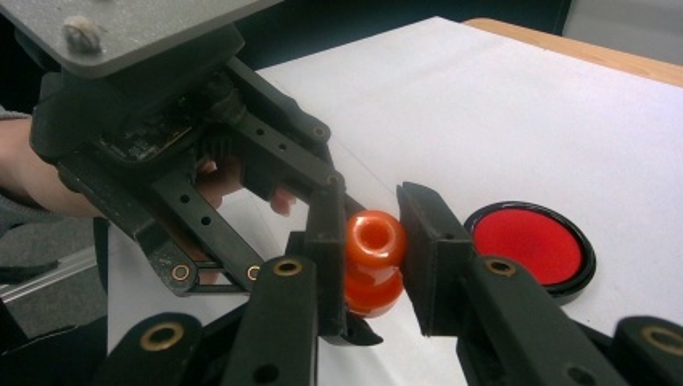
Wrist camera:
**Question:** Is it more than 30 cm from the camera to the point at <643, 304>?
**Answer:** No.

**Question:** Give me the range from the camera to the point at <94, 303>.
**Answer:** Approximately 102.7 cm.

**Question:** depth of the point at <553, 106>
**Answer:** Approximately 32.2 cm.

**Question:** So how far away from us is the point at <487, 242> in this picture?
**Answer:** Approximately 20.1 cm.

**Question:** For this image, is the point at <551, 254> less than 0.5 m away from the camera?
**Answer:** Yes.

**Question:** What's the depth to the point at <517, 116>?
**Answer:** Approximately 31.7 cm.

